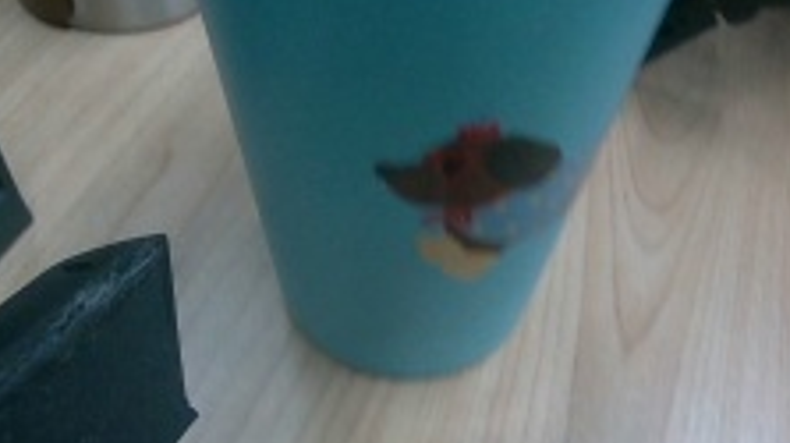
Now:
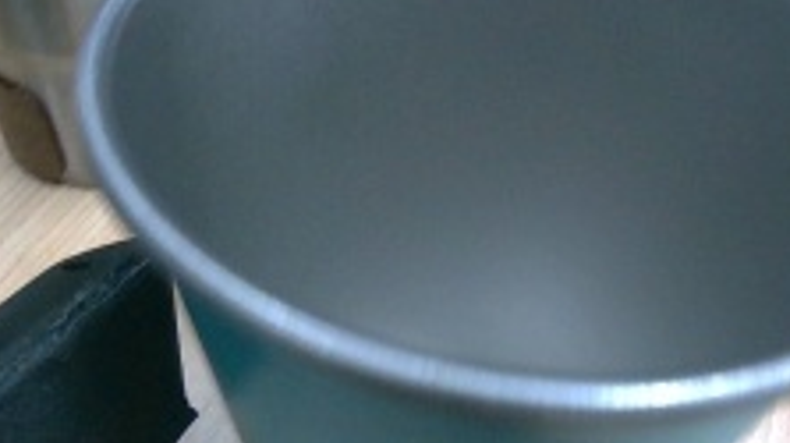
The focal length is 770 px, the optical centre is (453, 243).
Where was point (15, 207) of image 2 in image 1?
[30, 47]
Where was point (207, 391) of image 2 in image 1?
[207, 185]
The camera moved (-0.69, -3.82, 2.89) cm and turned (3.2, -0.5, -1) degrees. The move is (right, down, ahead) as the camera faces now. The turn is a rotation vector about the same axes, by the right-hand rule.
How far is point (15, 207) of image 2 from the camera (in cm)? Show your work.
Same point in image 1: (30, 47)
Lens distortion: small
Corrected for the turn = (30, 47) rotated by (-3.2, 0.5, 1) degrees = (47, 86)
Shift in y = 86 - 207 = -121 px
Pixels from centre = 86 - 243 = -157 px
Depth = (focal length × move down - pixels from centre × move ahead) / shift = (770 × (-3.82) - (-157) × 2.89) / (-121) = (-2941.4 - (-453.73)) / (-121) = -2487.67 / (-121) = 20.6 cm
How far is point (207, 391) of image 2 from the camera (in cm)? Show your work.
Same point in image 1: (207, 185)
Lens distortion: small
Corrected for the turn = (207, 185) rotated by (-3.2, 0.5, 1) degrees = (216, 224)
Shift in y = 224 - 391 = -167 px
Pixels from centre = 224 - 243 = -19 px
Depth = (focal length × move down - pixels from centre × move ahead) / shift = (770 × (-3.82) - (-19) × 2.89) / (-167) = (-2941.4 - (-54.91)) / (-167) = -2886.49 / (-167) = 17.3 cm
